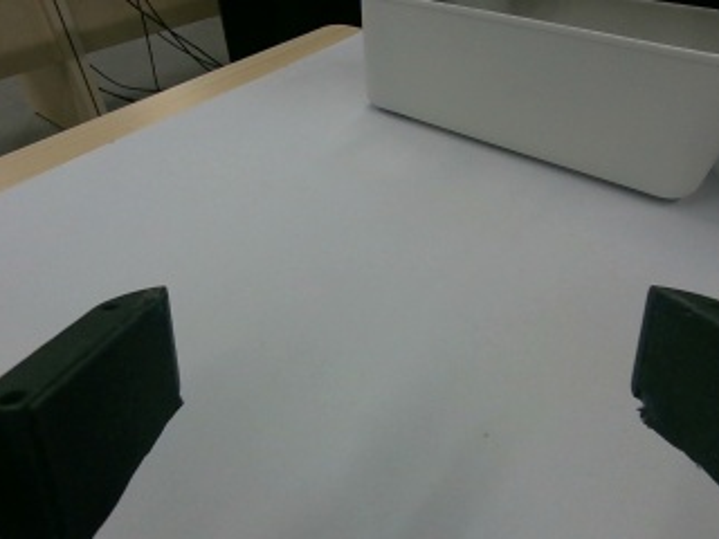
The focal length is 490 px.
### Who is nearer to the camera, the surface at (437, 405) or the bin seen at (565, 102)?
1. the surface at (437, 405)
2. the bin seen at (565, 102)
1

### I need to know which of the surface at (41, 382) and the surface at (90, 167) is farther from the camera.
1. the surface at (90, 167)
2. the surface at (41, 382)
1

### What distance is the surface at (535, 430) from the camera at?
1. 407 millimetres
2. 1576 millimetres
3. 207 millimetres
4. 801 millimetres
3

